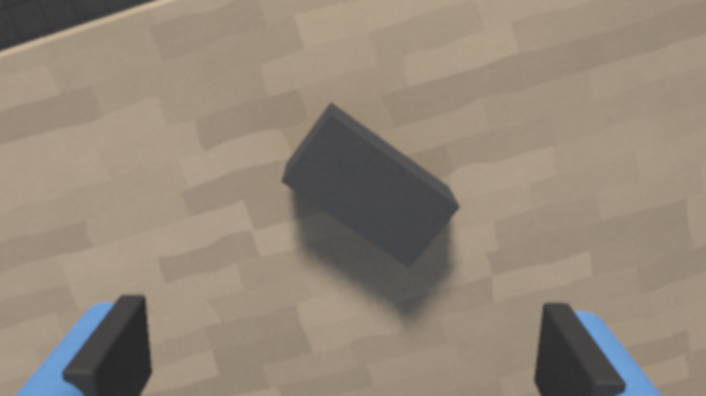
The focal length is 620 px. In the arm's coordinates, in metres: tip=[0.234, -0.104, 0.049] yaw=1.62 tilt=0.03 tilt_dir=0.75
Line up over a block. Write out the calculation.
Block: at (370, 186)
Spot straight below the gripper: (340, 199)
Gap right in the image ≈ 0.010 m
Gap up in the image ≈ 0.006 m
Image right, in the arm's axes = (cos(yaw), sin(yaw)) = (cos(1.62), sin(1.62)) = (-0.049, 0.999)
Image up, in the arm's axes = (-sin(yaw), cos(yaw)) = (-0.999, -0.049)
Move = gap right * image right + gap up * image up = 0.010 * (-0.049, 0.999) + 0.006 * (-0.999, -0.049) = (-0.006, 0.010) m
Target = tip + move = (0.234, -0.104) + (-0.006, 0.010) = (0.228, -0.094) m
Distance to move = sqrt((-0.006)^2 + 0.010^2) = 0.012 m
Already lined up (within 0.02 m)? 0.012 < 0.02, so yes
